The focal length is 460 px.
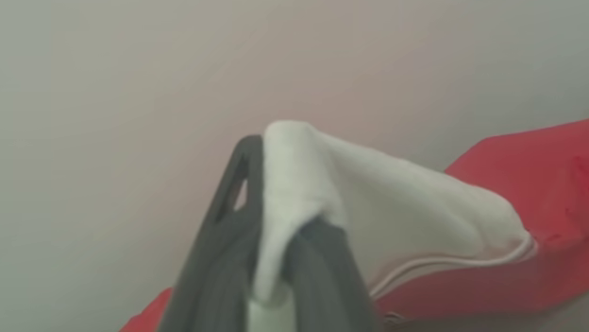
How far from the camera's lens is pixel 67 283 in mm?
406

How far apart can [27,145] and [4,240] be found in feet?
0.27

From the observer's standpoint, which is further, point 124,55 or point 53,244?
point 53,244

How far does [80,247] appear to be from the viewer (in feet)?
1.30

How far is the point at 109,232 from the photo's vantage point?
395 millimetres

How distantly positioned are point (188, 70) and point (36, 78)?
115 millimetres

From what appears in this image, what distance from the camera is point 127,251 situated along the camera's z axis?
406mm

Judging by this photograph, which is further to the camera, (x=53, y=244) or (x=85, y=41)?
(x=53, y=244)

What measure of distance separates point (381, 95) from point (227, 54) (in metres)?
0.14

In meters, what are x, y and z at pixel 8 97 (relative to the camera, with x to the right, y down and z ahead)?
(-0.219, -0.052, 0.348)

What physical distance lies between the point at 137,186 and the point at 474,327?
0.27 meters

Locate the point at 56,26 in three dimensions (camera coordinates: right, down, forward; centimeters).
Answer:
(-17.6, -10.3, 33.0)

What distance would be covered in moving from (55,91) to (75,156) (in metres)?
0.06

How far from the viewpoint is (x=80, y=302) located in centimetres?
41.5

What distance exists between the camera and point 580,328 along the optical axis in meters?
0.24

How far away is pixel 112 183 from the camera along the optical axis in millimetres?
381

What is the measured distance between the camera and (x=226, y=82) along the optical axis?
365 millimetres

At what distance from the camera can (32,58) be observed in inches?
13.27

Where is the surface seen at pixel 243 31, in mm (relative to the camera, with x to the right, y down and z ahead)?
(-40, -106, 354)

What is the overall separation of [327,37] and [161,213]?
202mm
